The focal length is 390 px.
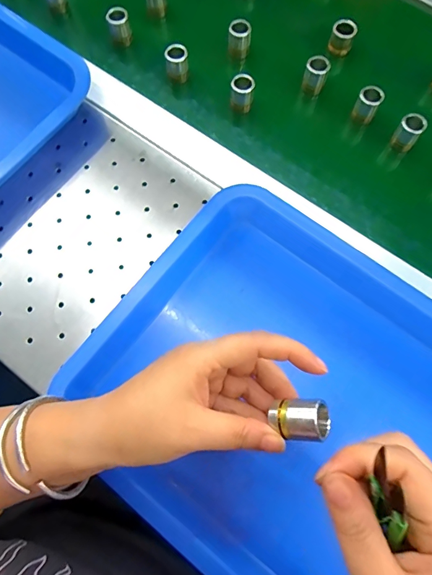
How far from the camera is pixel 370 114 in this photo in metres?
0.404

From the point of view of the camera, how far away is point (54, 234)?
371 mm

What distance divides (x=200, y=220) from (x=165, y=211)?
0.054m

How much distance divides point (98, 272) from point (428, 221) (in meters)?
0.329

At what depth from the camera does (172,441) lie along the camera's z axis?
0.699 ft

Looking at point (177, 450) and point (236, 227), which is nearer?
point (177, 450)

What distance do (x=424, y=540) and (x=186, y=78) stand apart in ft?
1.446

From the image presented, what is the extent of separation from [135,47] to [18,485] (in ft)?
1.499

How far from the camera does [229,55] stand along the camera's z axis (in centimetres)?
43.6

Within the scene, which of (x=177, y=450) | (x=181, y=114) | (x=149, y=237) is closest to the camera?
(x=177, y=450)

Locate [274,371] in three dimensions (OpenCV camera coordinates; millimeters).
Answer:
(37, 54, 250)

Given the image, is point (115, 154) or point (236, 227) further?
point (115, 154)

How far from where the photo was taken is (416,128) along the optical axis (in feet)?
1.244

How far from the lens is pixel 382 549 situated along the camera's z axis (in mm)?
167

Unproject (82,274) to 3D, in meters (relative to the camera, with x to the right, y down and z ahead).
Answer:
(-0.122, -0.012, 0.361)

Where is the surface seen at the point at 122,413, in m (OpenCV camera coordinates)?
(-0.051, 0.069, 0.216)

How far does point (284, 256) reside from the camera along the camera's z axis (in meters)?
0.362

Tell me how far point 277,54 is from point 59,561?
0.537m

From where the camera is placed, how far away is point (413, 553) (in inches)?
6.71

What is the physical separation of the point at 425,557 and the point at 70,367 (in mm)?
248

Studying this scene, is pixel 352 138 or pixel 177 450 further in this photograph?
pixel 352 138

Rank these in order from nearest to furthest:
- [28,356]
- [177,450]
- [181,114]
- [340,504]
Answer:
[340,504] < [177,450] < [28,356] < [181,114]

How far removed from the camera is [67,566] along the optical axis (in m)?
0.239
